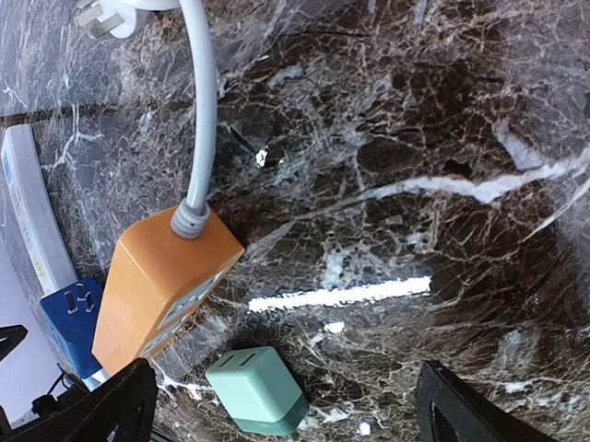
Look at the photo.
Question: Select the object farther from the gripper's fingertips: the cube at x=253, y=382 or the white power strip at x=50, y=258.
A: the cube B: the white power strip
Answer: B: the white power strip

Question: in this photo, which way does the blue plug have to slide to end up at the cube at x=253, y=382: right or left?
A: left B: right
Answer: B: right

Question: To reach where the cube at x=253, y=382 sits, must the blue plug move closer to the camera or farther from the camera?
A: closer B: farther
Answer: A: closer

